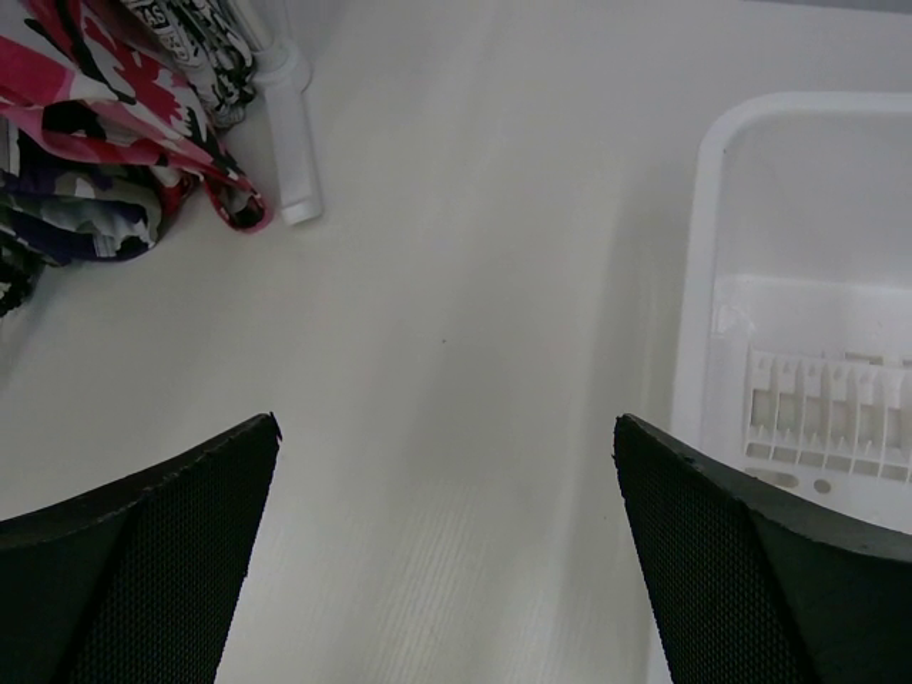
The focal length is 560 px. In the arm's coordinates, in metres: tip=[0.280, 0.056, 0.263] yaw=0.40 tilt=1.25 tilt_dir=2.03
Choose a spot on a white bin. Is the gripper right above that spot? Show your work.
White bin: at (793, 376)
Spot straight below the gripper: (510, 508)
Offset right in the picture ≈ 0.187 m
Offset up in the picture ≈ 0.077 m
Picture right, in the arm's axes = (cos(yaw), sin(yaw)) = (cos(0.40), sin(0.40)) = (0.921, 0.389)
Picture up, in the arm's axes = (-sin(yaw), cos(yaw)) = (-0.389, 0.921)
Move = offset right × picture right + offset up × picture up = 0.187 × (0.921, 0.389) + 0.077 × (-0.389, 0.921) = (0.142, 0.144) m
Goal = tip + move = (0.280, 0.056) + (0.142, 0.144) = (0.422, 0.200) m
Distance to move = √(0.142² + 0.144²) = 0.202 m
Lined up (within 0.02 m)? 0.202 ≥ 0.02, so no
